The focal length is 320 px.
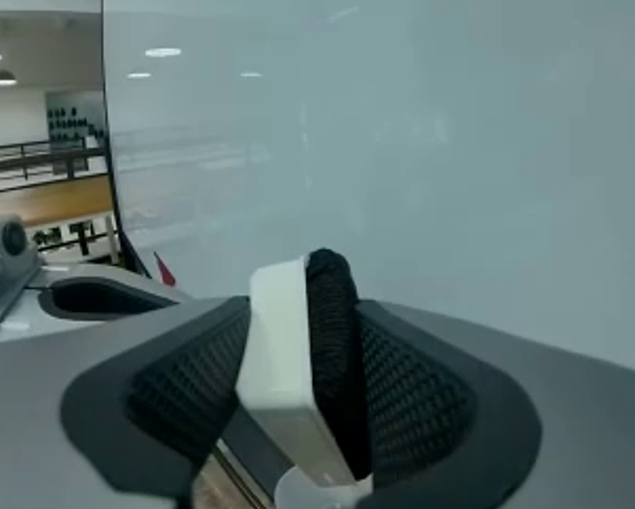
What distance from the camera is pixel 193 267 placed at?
17.15 inches

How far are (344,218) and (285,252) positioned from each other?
74mm

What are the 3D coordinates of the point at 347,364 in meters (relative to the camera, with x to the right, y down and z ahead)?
(0.010, 0.036, 0.108)

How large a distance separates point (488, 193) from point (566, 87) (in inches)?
1.93

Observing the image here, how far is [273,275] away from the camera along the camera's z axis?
0.123m

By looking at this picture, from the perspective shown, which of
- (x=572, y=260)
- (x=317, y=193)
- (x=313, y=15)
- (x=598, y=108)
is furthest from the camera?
(x=317, y=193)

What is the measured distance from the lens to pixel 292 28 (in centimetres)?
15.9

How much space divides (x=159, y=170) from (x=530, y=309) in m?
0.496

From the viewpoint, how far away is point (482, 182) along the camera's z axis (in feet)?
0.387

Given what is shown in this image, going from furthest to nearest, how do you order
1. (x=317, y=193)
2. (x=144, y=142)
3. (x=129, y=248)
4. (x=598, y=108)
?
(x=129, y=248)
(x=144, y=142)
(x=317, y=193)
(x=598, y=108)

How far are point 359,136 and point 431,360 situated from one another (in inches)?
4.49

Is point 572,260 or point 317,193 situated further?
point 317,193

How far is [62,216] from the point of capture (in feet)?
4.314

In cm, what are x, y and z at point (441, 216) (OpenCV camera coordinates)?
(5.5, -1.5, 13.8)

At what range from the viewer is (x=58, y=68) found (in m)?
3.063

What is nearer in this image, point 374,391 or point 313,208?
point 374,391

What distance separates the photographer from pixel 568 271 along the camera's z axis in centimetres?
10.5

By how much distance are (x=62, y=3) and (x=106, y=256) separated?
220.0 cm

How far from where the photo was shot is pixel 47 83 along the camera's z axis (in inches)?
124.01

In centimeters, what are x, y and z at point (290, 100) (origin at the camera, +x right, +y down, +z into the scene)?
(-1.7, -9.7, 18.5)

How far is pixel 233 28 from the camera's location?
0.204 meters

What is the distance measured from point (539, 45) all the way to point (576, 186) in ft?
0.164

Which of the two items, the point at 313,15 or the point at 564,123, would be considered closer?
the point at 564,123
